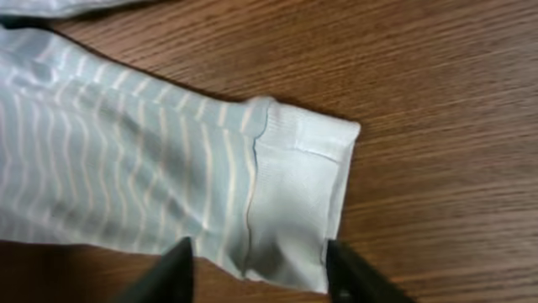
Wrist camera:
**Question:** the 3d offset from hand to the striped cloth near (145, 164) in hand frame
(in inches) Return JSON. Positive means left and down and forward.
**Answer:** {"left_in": 2.3, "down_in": -0.4, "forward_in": 1.7}

